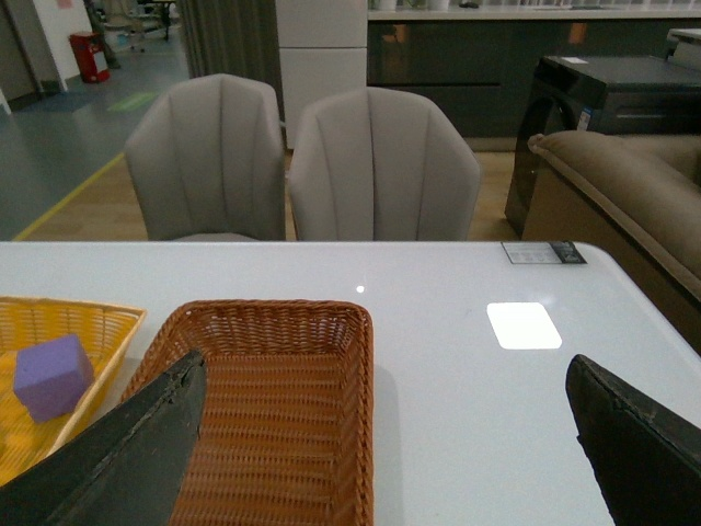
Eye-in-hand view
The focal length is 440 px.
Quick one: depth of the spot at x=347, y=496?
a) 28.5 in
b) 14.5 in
b

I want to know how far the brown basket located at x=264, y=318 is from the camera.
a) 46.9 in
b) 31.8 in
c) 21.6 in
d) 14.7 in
c

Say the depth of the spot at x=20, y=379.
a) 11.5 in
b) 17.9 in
b

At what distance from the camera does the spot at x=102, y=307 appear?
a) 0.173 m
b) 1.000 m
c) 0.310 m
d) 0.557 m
d

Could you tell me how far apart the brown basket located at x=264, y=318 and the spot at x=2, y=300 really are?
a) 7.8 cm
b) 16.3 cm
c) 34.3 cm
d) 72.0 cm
c

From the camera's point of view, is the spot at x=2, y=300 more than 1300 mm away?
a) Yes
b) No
b

